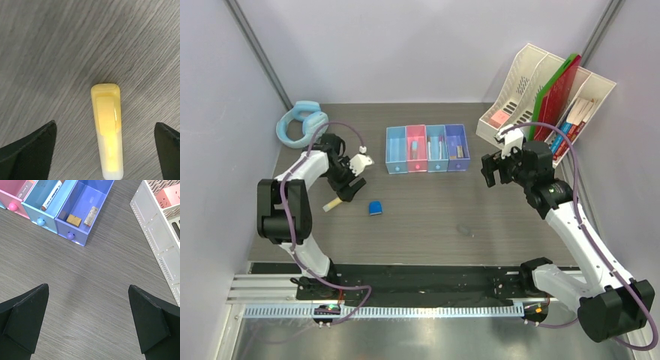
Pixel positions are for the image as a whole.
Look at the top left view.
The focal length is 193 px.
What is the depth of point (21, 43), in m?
0.143
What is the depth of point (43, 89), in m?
0.164
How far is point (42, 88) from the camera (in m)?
0.164
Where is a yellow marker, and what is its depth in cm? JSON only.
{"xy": [108, 130], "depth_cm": 16.8}
